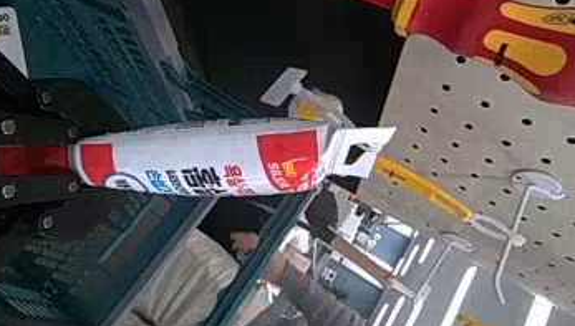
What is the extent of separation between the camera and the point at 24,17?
0.941 feet

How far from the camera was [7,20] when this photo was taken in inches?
10.72

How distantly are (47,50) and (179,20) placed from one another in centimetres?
16.2

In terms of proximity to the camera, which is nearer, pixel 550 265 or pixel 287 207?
pixel 287 207

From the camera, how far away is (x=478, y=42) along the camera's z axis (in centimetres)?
13.1

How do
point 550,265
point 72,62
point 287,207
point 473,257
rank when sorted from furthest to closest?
point 473,257 → point 550,265 → point 72,62 → point 287,207

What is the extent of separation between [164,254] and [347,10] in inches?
10.68

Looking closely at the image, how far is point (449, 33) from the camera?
0.445 ft

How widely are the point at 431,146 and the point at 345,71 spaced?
0.105 metres

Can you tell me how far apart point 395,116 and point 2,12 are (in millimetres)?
328

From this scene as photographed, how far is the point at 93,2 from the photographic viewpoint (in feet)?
0.713

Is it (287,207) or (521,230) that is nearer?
(287,207)

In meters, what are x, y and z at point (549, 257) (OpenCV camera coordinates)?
(0.262, 0.095, 0.363)

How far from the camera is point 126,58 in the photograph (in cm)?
25.7

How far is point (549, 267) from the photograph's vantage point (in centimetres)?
37.8

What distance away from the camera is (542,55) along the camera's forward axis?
0.400 feet

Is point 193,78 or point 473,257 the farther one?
point 473,257

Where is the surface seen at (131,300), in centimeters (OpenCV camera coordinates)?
(-14.4, 12.7, 32.6)

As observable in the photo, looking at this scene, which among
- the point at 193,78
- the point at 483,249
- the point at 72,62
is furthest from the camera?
the point at 483,249

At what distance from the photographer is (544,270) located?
38.7 cm

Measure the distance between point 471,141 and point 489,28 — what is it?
189 mm

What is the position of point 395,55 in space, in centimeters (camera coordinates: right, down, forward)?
(8.6, -8.6, 28.8)
